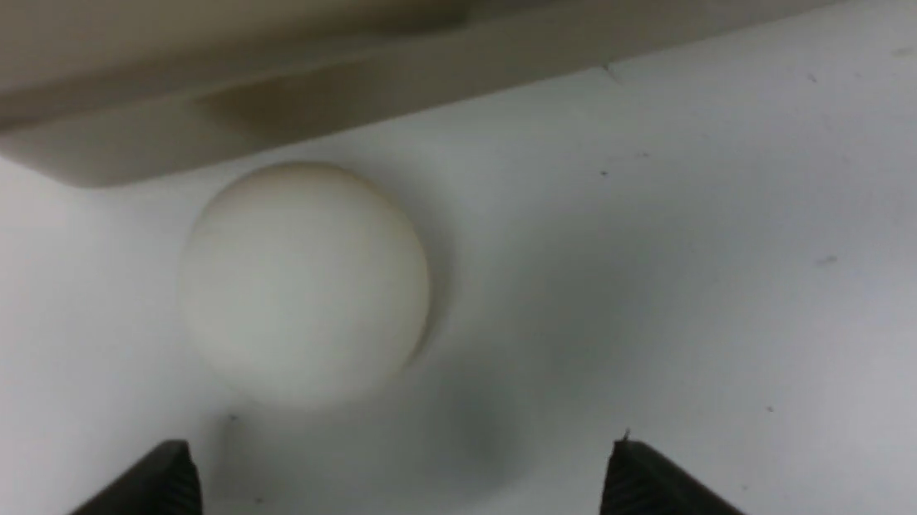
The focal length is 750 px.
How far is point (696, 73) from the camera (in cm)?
17.1
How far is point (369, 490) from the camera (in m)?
0.137
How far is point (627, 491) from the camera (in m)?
0.108
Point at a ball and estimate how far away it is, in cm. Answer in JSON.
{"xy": [305, 271], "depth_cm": 14.3}
